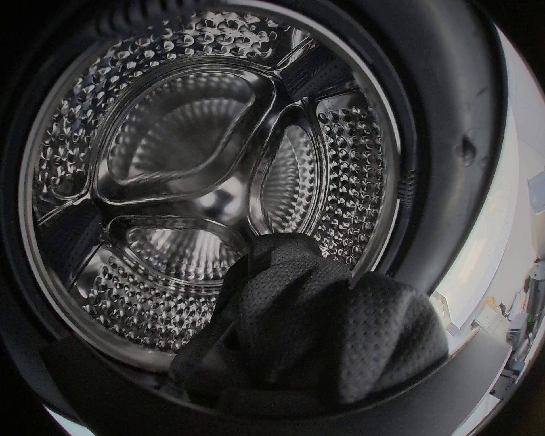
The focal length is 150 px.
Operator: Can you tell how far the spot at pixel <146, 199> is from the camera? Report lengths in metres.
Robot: Approx. 0.205 m
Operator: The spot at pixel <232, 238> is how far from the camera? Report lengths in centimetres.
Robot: Approx. 28.7 cm
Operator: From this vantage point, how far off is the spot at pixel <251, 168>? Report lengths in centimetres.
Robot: Approx. 25.2 cm
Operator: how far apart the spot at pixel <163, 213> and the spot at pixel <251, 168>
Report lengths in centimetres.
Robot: Approx. 17.7 cm
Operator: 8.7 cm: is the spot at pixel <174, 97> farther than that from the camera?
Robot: Yes
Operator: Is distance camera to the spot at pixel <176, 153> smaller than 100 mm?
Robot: No
